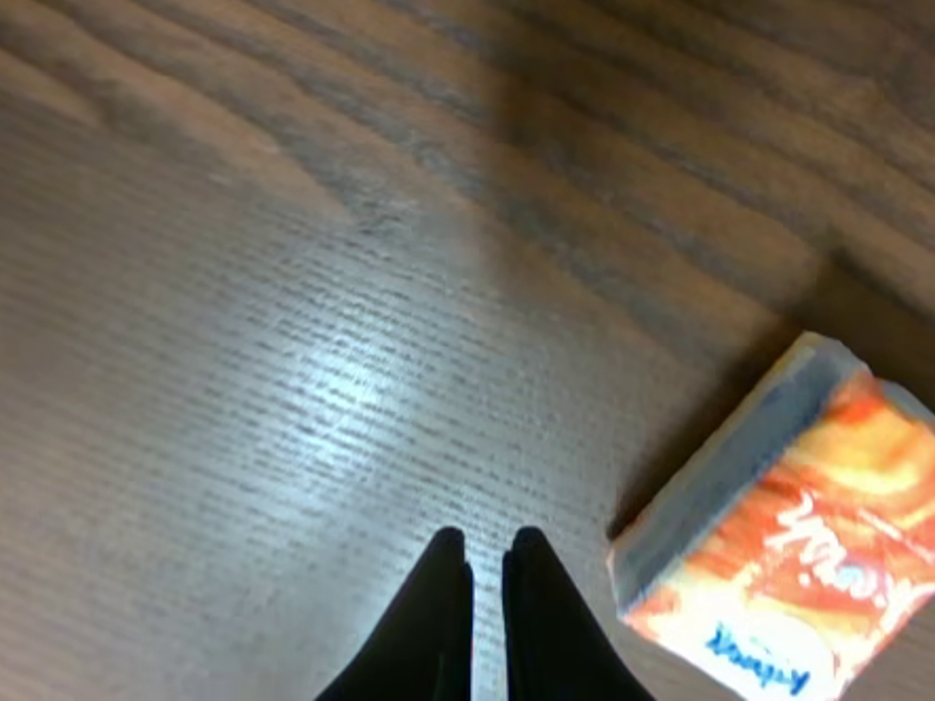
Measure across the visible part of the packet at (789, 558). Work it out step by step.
Real size: about 7.1 cm
Edges: (695, 662), (925, 409)
Size in pixels = sqrt((925 - 695)^2 + (662 - 409)^2) = 342 px
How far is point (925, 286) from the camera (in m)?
0.15
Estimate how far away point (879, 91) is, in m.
0.14
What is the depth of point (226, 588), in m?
0.18
